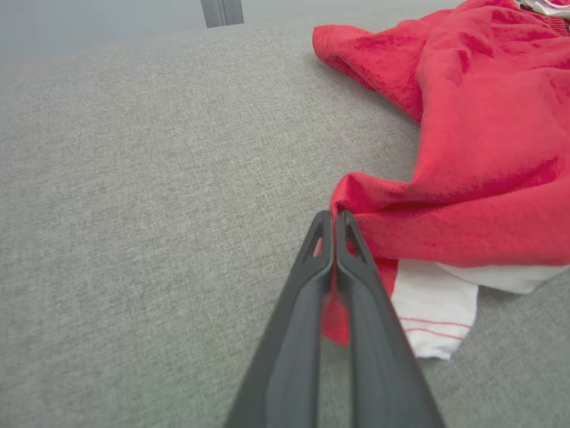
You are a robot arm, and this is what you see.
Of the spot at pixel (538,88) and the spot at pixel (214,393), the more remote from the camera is the spot at pixel (538,88).
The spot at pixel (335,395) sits 4in from the camera.
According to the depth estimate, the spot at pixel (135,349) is 5in from the camera.
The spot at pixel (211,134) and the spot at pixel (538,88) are 8in apart.
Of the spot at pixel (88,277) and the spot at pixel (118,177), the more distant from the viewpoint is the spot at pixel (118,177).
